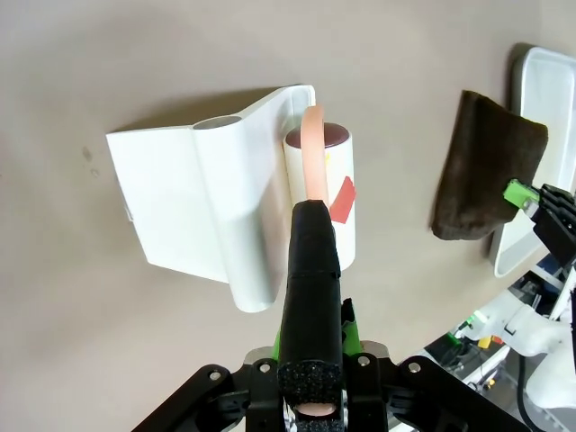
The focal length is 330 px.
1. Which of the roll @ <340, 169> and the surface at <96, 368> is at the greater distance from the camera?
the surface at <96, 368>
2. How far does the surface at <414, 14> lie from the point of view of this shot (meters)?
approximately 0.237 m
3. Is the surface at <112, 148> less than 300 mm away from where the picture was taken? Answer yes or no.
yes
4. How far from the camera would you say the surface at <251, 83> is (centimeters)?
approximately 21.4 cm
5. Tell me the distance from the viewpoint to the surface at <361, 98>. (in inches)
approximately 10.0 in
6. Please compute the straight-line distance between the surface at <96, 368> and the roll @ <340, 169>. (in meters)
approximately 0.288 m
